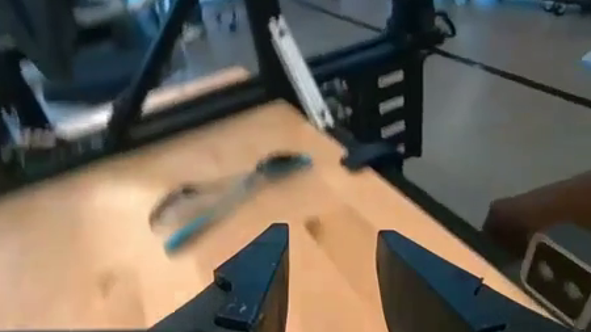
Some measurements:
[request] what is distance of the point at 162,189 to the camera
Use centimetres. Roughly is fine. Spell it out.
[reply] forty-five centimetres
[request] the depth at the point at 147,280 (centimetres)? Roughly is fine. Spell it out.
[reply] thirty-four centimetres
[request] Who is nearer to the camera, the point at 589,252 or the point at 364,260?
[reply] the point at 589,252
[request] the point at 129,298 vs the point at 485,4, which is further away
[reply] the point at 485,4
